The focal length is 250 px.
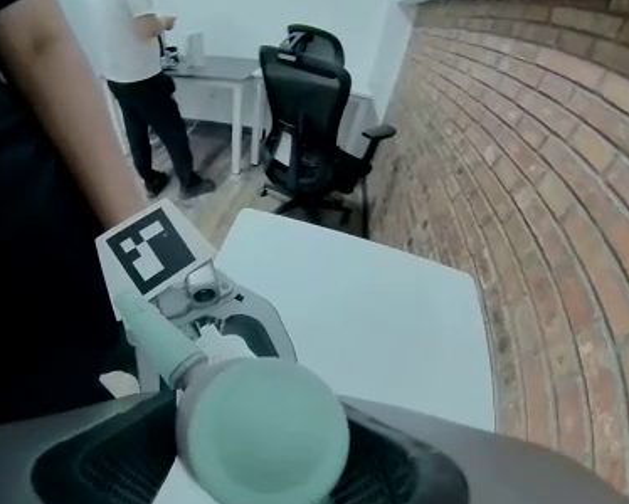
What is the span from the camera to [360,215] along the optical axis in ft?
6.28

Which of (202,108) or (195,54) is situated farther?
(202,108)

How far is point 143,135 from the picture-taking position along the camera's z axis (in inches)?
55.19

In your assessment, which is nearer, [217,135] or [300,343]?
[300,343]

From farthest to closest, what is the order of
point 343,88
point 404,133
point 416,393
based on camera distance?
point 404,133 → point 343,88 → point 416,393

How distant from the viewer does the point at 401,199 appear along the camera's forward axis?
4.286 ft

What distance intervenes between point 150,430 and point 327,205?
174.3cm

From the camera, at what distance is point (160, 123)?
51.27 inches

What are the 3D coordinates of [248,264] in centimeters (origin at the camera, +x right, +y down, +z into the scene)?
(-13.0, 2.4, 49.0)

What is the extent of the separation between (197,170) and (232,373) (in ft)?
7.45

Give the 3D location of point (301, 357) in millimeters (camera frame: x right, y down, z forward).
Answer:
(-16, 171, 395)

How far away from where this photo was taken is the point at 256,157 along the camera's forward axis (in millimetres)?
2172

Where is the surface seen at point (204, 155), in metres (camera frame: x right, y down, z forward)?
(-0.982, -0.927, 2.147)

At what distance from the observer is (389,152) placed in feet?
5.63

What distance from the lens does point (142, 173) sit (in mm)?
1569

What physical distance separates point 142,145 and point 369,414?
1.97m

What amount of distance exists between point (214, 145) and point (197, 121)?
21.48 inches

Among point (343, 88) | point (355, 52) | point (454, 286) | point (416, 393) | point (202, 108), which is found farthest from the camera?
point (202, 108)

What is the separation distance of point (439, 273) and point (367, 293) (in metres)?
0.22

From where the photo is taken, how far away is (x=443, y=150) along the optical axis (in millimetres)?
969

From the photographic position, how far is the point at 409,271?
588 mm

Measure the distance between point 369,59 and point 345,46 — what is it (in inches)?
8.30

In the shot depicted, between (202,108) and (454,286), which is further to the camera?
(202,108)
